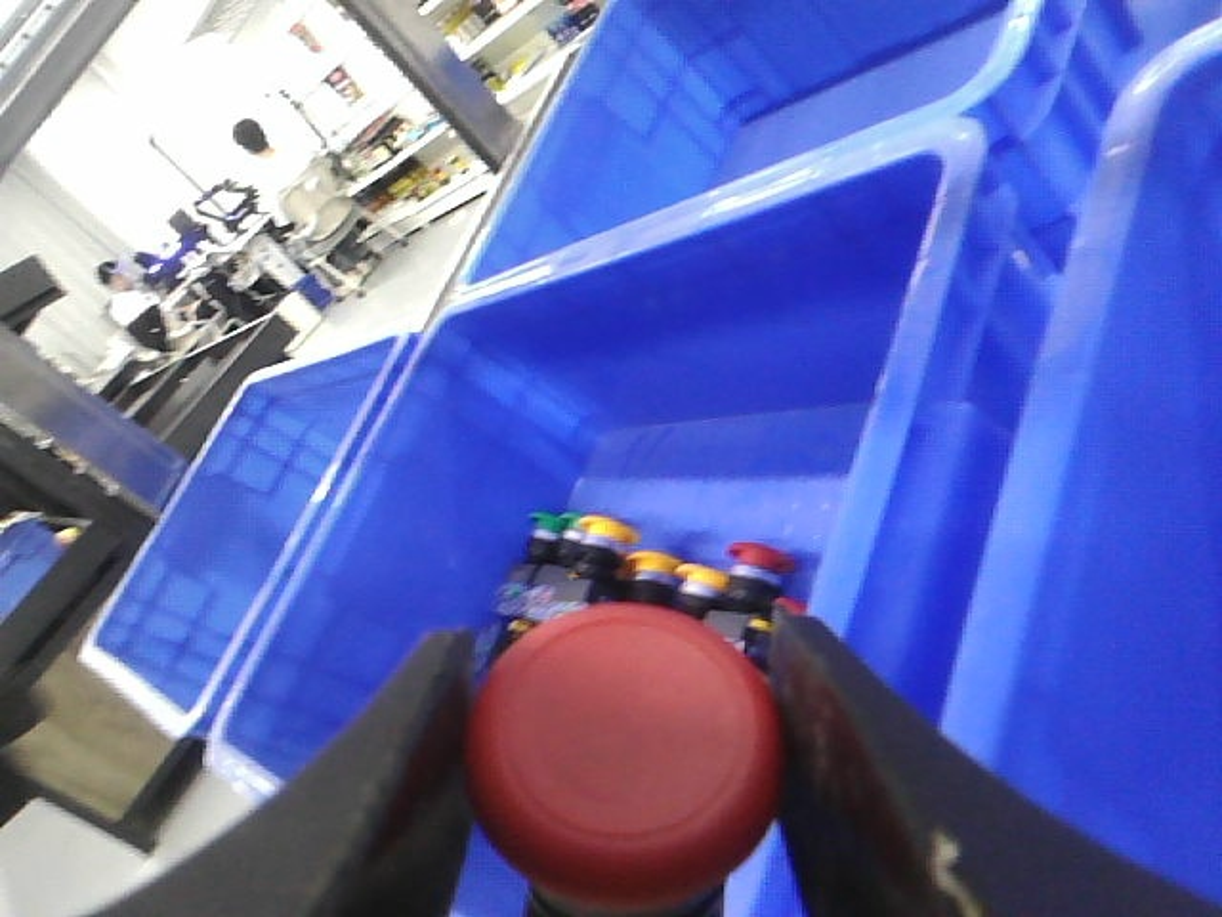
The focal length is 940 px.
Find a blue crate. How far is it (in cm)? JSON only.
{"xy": [167, 640], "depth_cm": 95.6}
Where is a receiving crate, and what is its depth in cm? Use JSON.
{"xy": [690, 96], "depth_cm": 80.5}
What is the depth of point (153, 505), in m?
1.016
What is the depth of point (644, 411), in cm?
66.2
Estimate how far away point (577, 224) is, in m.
0.727
